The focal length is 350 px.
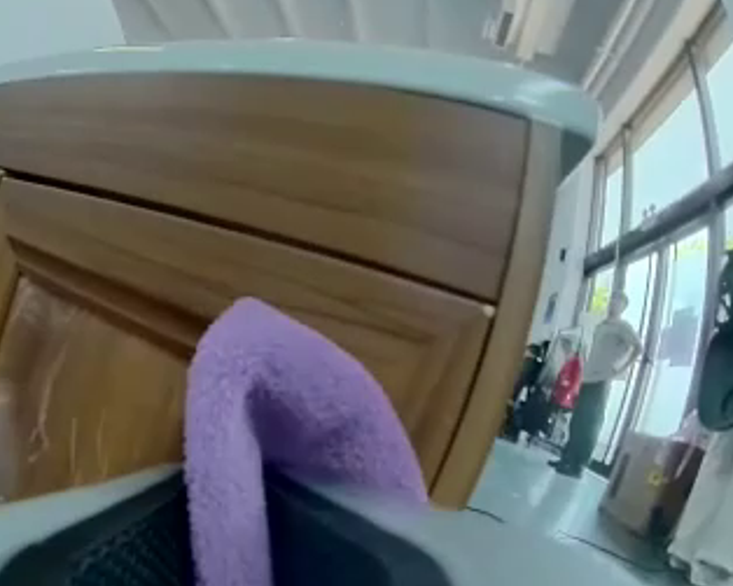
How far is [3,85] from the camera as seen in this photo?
150 mm

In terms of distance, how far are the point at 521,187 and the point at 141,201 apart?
15.2 centimetres

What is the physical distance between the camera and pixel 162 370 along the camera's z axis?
0.121 meters

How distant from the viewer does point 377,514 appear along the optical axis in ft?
0.237

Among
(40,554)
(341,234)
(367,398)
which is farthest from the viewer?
(341,234)

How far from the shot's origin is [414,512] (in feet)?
0.241

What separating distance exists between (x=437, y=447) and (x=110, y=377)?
0.130 meters

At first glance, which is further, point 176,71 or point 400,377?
point 176,71

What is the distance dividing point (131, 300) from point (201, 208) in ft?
0.160

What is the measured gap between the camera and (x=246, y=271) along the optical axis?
0.397 ft

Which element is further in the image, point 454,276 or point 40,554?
point 454,276

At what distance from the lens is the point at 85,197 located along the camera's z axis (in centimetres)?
13.0

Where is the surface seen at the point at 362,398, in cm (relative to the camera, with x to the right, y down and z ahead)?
(0.0, 3.0, 10.0)

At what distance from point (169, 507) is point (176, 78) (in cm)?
18.4

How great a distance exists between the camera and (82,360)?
122mm

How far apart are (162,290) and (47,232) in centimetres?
8.5

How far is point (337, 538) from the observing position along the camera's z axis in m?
0.068

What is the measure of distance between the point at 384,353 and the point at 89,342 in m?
0.127

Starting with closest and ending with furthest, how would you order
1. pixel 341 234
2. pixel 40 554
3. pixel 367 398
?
pixel 40 554
pixel 367 398
pixel 341 234

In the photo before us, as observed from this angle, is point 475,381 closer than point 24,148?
Yes

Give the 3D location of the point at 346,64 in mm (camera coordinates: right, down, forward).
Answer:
(-3, -98, 139)

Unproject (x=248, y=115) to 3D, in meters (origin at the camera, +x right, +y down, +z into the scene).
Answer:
(-0.046, -0.077, 0.135)

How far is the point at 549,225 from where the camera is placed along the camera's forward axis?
0.121m
